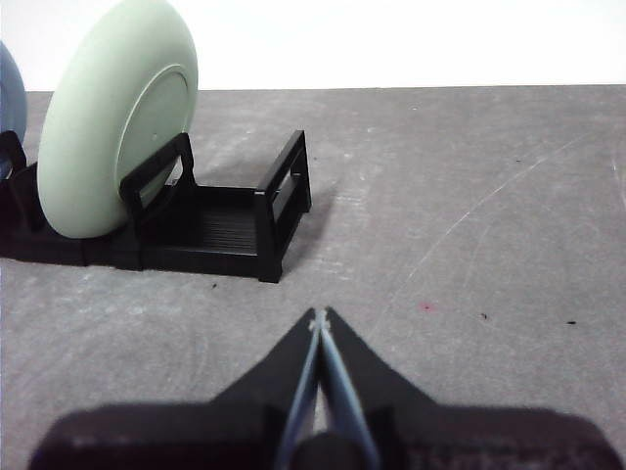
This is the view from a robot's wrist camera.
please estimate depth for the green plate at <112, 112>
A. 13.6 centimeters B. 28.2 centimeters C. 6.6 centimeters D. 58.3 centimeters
B.
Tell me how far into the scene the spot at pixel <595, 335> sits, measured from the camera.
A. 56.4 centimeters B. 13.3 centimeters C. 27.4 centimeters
C.
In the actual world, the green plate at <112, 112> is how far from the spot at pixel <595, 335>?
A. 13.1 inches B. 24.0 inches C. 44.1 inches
A.
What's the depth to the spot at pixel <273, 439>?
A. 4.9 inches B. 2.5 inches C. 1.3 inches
B.
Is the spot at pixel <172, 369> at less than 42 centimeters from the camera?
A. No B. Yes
B.
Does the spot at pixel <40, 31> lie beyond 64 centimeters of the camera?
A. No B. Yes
B.
